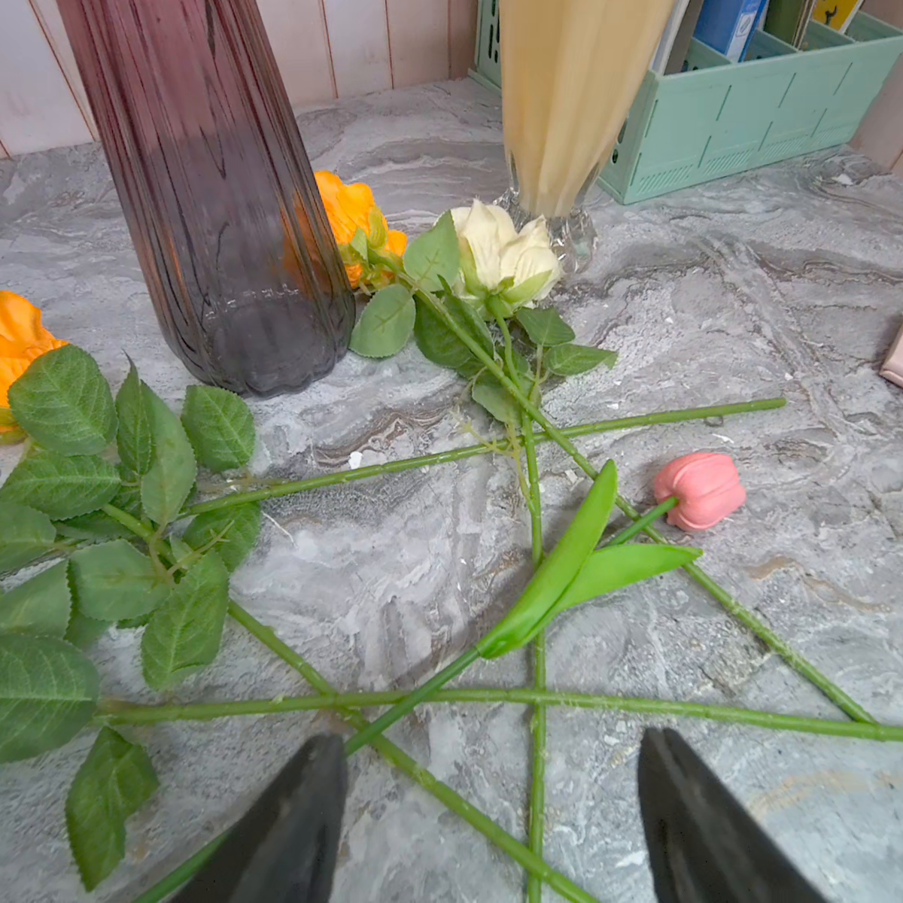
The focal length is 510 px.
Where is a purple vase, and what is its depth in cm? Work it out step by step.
Location: (220, 197)
Endpoints: (122, 212), (306, 153)
Size in the image = sqrt((306 - 122)^2 + (212 - 153)^2) = 193 px
Real size: about 8.0 cm
Distance from the camera = focal length * real size / size in the image = 510 * 8.0 / 193 = 21.1 cm
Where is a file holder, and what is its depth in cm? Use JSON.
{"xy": [743, 126], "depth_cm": 43.8}
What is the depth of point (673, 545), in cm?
23.6
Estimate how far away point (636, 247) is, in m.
0.40
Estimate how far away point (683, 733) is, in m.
0.21
